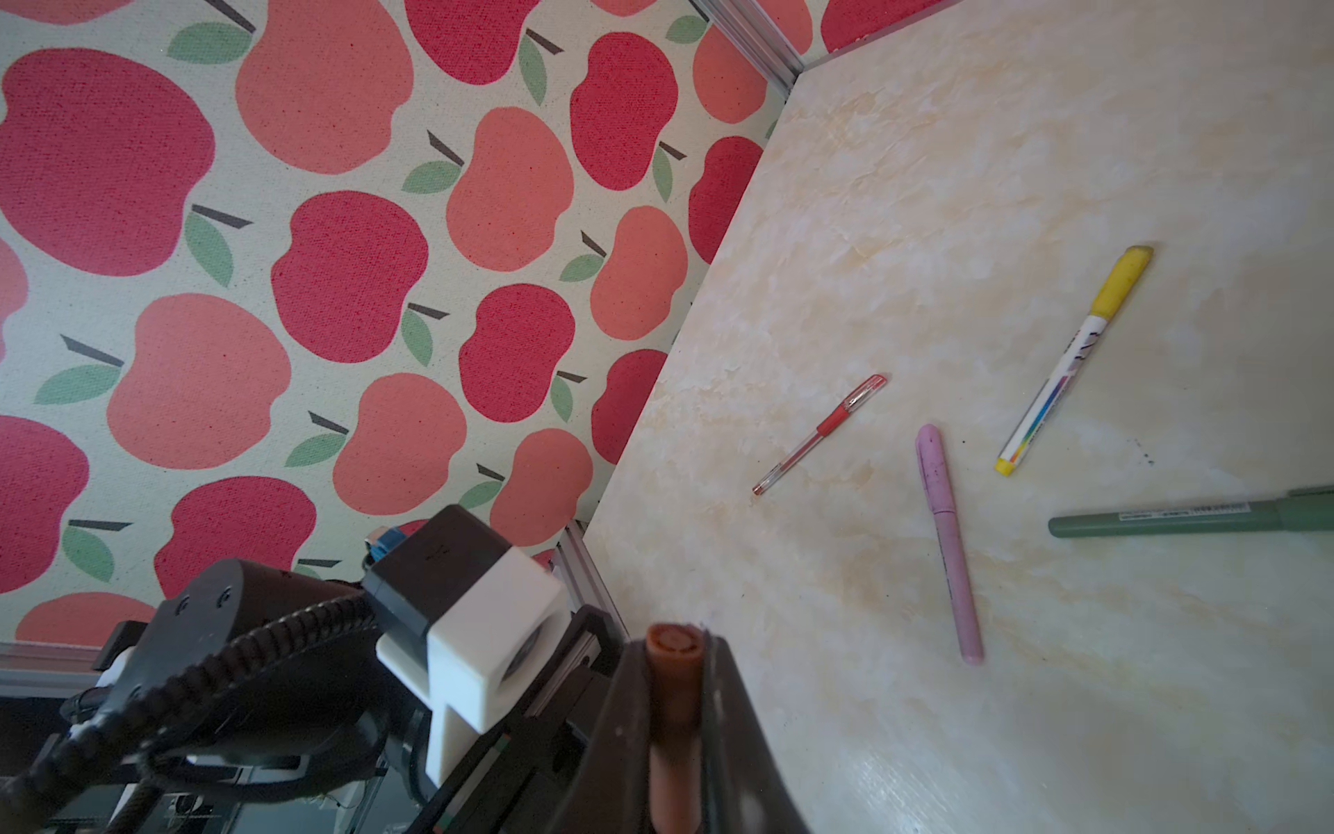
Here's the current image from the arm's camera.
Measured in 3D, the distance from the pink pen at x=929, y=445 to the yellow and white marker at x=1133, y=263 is 14.5cm.
